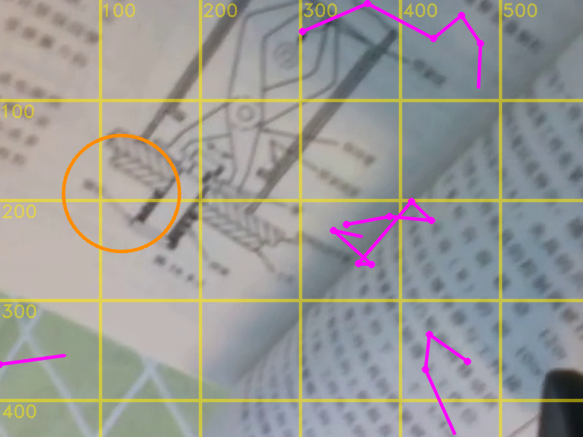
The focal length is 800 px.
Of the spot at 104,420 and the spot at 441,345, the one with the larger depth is the spot at 104,420.
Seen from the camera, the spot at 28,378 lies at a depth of 299 millimetres.
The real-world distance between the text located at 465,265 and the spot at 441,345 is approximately 16 millimetres.
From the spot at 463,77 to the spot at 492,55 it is 7 millimetres.
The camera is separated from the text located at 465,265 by 152 millimetres.
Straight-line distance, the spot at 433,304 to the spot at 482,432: 25 millimetres.
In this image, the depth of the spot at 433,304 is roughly 155 millimetres.
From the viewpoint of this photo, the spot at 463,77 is 160 millimetres away.
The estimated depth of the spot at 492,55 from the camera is 157 millimetres.
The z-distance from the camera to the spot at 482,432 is 149 millimetres.
